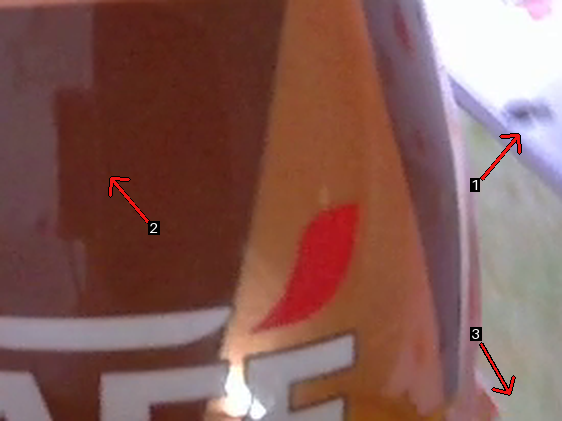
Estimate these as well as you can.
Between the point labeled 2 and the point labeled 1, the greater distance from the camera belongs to the point labeled 1.
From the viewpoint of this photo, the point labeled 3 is 25.6 inches away.
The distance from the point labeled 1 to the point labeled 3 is 9.7 inches.
